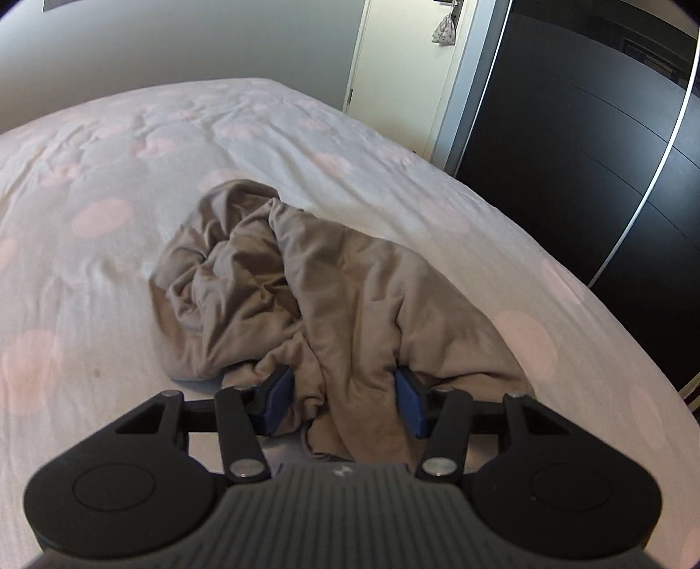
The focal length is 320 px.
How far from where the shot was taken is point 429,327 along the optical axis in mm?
158

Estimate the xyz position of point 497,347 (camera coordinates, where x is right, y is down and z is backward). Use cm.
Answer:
(7.8, 2.6, -15.3)

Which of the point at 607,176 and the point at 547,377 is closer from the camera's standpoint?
the point at 547,377

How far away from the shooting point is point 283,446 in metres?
0.163

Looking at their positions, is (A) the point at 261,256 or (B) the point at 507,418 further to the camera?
(A) the point at 261,256

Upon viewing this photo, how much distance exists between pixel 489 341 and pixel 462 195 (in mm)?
344

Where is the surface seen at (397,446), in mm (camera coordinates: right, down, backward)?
(26, 70, -143)

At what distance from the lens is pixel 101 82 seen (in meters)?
1.043

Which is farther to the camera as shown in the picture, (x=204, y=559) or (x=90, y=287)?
(x=90, y=287)

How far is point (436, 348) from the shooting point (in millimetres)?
153

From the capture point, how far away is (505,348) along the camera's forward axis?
0.508 ft

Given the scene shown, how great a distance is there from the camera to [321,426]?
0.495 feet

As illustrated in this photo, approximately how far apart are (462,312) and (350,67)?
216.2cm

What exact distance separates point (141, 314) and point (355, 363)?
159 millimetres

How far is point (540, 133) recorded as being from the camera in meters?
1.040

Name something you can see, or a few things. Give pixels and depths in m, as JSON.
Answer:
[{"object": "crumpled beige garment", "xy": [280, 293], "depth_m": 0.181}]

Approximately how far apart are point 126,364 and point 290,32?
1975 millimetres

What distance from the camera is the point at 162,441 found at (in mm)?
61
